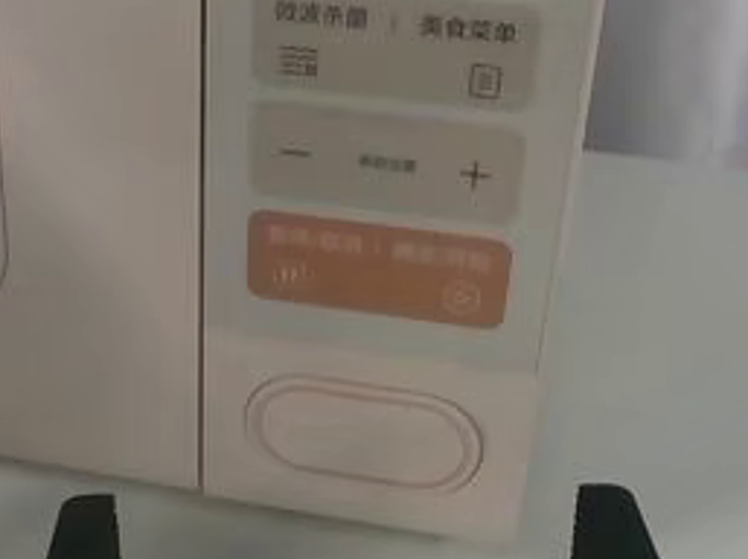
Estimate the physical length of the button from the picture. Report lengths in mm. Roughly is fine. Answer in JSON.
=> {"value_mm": 58}
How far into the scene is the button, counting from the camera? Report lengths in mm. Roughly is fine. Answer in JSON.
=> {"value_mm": 279}
